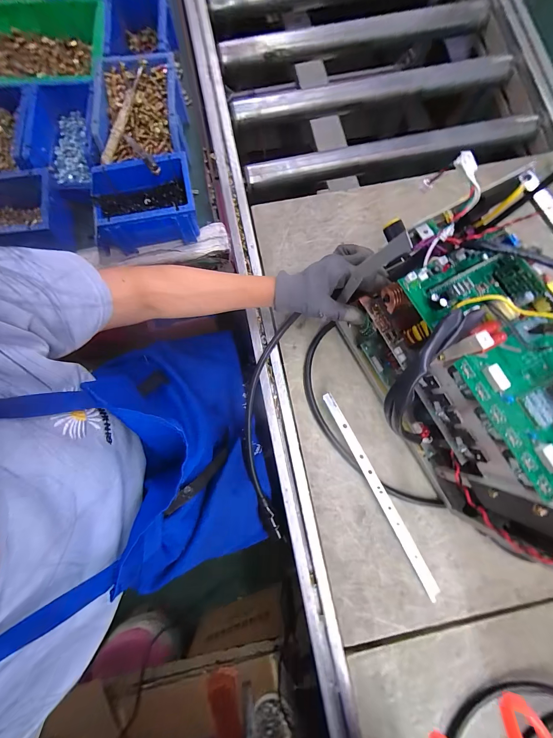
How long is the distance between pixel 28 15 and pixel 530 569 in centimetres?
124.0

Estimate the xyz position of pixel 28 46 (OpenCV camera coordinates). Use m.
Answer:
(-0.452, -0.589, 0.510)

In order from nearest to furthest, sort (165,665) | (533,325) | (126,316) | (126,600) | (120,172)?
1. (533,325)
2. (126,316)
3. (120,172)
4. (165,665)
5. (126,600)

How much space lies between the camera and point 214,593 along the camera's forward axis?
40.66 inches

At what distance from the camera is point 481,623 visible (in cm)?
39.4

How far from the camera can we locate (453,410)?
315 millimetres

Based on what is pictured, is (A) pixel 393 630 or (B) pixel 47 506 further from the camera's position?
(A) pixel 393 630

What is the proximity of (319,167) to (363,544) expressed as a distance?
2.172ft

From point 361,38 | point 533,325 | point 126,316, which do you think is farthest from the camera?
point 361,38

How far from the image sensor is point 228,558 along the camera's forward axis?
1.112 metres

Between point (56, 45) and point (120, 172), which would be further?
point (56, 45)

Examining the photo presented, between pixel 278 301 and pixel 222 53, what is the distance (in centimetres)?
61.3

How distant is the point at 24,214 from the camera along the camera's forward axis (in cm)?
44.8

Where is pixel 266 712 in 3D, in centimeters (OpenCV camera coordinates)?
(-2.4, 81.4, 66.3)

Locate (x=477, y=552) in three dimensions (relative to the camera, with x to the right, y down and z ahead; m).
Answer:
(0.289, 0.264, 0.402)

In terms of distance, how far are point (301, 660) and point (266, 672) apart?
0.110 m

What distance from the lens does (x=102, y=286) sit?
0.999 ft

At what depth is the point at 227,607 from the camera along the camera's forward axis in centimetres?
98.2

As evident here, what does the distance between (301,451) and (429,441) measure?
0.594 ft

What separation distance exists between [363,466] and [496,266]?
293mm

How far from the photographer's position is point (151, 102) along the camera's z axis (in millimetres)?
442

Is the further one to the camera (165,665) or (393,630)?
(165,665)

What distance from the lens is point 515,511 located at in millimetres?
304
